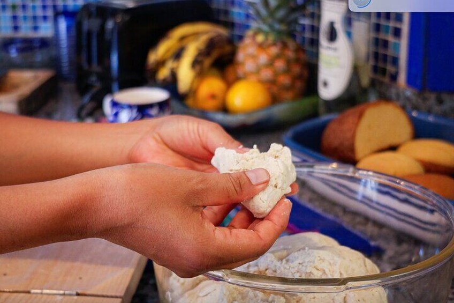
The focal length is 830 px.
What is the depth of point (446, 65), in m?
1.28
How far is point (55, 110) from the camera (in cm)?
166.9
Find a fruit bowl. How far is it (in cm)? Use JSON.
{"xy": [256, 116], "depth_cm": 141.9}
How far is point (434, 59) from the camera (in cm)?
127.7
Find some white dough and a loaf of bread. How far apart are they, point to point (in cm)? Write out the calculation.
White dough: at (289, 265), depth ≈ 90.1 cm
Loaf of bread: at (366, 131), depth ≈ 121.1 cm
Difference in the image plane ≈ 20.5 cm
Depth difference = 121.1 - 90.1 = 31.0 cm
Total distance = √(difference in the image plane² + depth difference²) = √(20.5² + 31.0²) = 37.2 cm
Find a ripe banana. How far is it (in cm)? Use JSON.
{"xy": [180, 40], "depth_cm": 170.1}
